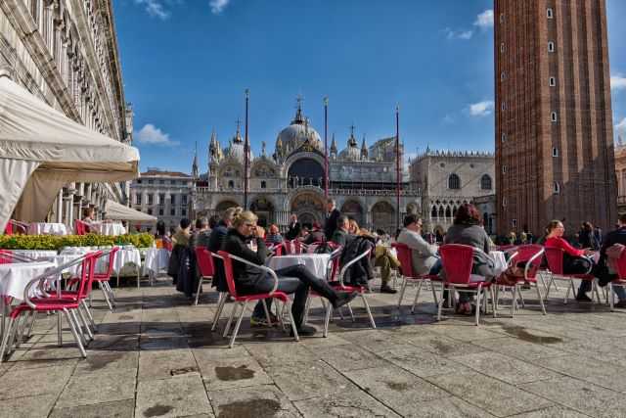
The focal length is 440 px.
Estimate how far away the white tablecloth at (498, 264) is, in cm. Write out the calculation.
Opposite edges: (493, 250), (499, 275)
Physical size ~ 36.9 cm
Size in the image = sqrt((499 - 493)**2 + (275 - 250)**2) = 26 px
Depth = focal length * physical size / size in the image = 440 * 36.9 / 26 = 624.5 cm
